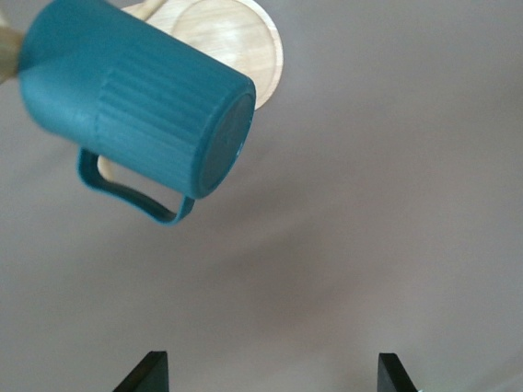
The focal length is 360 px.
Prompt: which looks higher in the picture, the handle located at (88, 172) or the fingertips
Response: In the picture, the handle located at (88, 172) appears higher than the fingertips.

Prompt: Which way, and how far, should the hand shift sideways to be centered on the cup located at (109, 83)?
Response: Something like 7.5 cm left.

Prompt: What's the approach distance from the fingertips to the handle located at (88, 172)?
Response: Around 6.9 cm to go.

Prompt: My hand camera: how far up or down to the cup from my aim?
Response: 12.6 cm up relative to the gripper axis.

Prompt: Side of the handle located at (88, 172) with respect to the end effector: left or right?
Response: I'd say left.

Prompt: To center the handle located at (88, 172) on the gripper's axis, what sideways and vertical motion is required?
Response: Go 12.2 cm left and 9.0 cm up.

